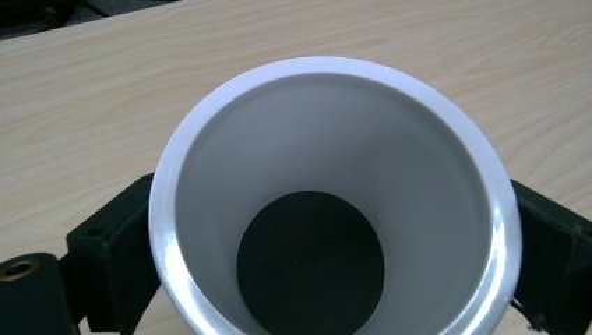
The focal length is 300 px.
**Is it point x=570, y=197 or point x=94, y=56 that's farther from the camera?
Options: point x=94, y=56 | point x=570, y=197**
point x=94, y=56

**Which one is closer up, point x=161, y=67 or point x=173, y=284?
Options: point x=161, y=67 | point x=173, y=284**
point x=173, y=284

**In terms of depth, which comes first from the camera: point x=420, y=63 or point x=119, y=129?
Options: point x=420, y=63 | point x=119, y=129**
point x=119, y=129

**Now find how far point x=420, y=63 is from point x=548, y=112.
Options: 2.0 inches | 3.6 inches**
3.6 inches

